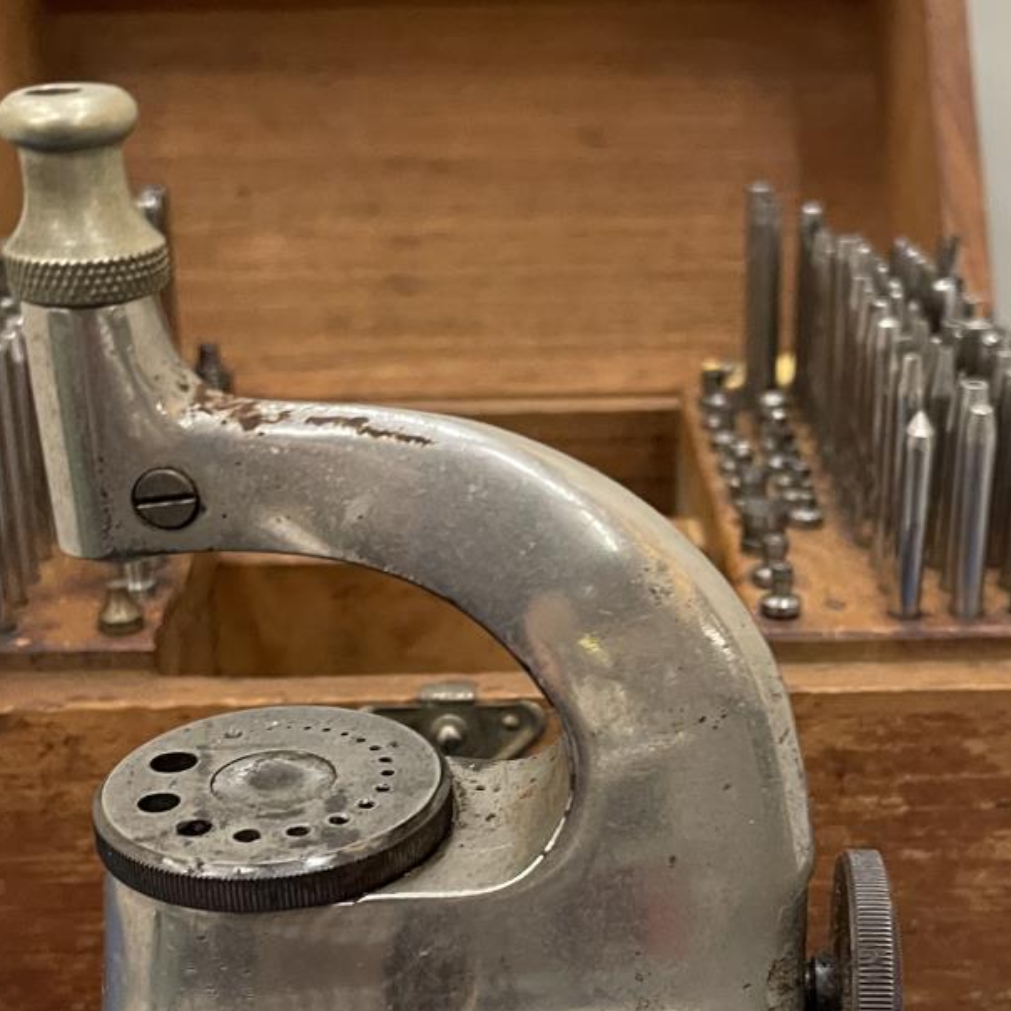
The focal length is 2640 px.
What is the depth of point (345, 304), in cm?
50.1
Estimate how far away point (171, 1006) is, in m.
0.263
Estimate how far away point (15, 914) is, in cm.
35.9
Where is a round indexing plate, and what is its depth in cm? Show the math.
Position in the image: (273, 807)
Edges: (97, 828), (453, 791)
Span in pixels = √((453 − 97)² + (828 − 791)²) = 358 px
Real span ≈ 3.6 cm
Distance from the camera = focal length × real span / span in pixels = 2640 × 3.6 / 358 = 26.5 cm
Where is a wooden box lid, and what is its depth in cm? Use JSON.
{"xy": [470, 66], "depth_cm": 50.2}
